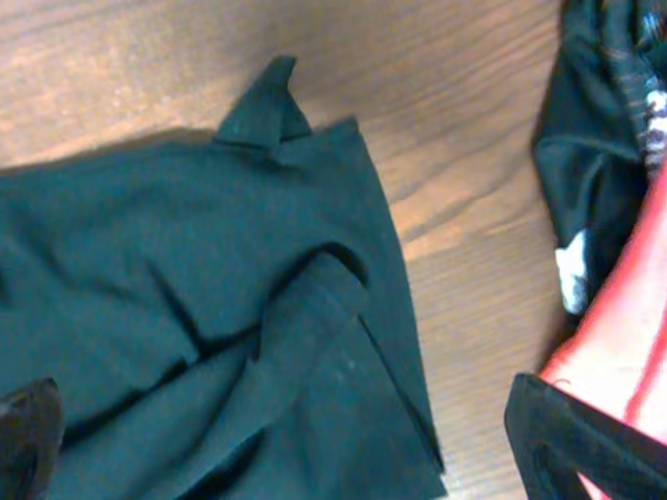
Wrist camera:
which way to nudge the arm for the cloth at pixel (x=171, y=275), left or right
To line up with the cloth at pixel (x=171, y=275), the gripper must shift left.

Does the coral-red garment at pixel (x=641, y=365) lie on the left-hand or right-hand side of the gripper?
With the gripper as reference, the coral-red garment at pixel (x=641, y=365) sits to the right.

How far must I push the gripper forward so the fingertips line up with the cloth at pixel (x=171, y=275)?
The approach-axis offset between the TCP and the cloth at pixel (x=171, y=275) is 160 millimetres.

In the approach direction, what's the distance between the fingertips and the coral-red garment at pixel (x=641, y=365)?
Projected onto the approach axis, the distance from the fingertips to the coral-red garment at pixel (x=641, y=365) comes to 127 millimetres.

